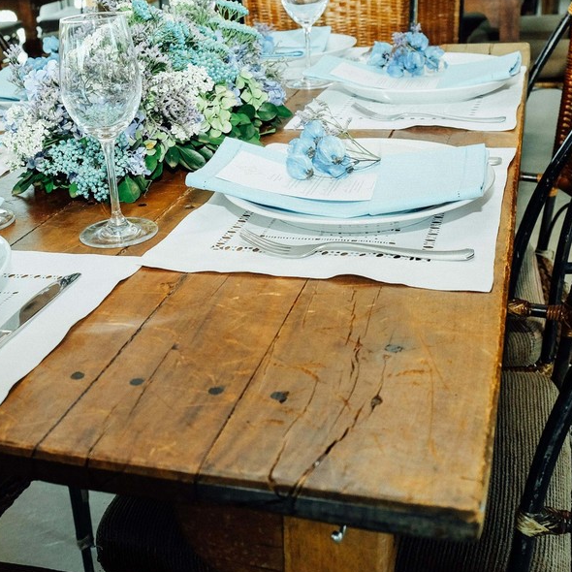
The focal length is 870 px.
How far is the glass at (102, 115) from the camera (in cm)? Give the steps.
Edge pixels: (93, 12), (117, 249)
Physical size ≈ 22.1 cm
Size in the image = √((117 − 93)² + (249 − 12)²) = 238 px
Distance = focal length × physical size ÷ size in the image = 870 × 22.1 ÷ 238 = 80.8 cm
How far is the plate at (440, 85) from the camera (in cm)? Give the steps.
Edge pixels: (344, 91), (521, 56)
Physical size ≈ 28.0 cm
Size in the image = √((521 − 344)² + (91 − 56)²) = 180 px
Distance = focal length × physical size ÷ size in the image = 870 × 28.0 ÷ 180 = 135.3 cm
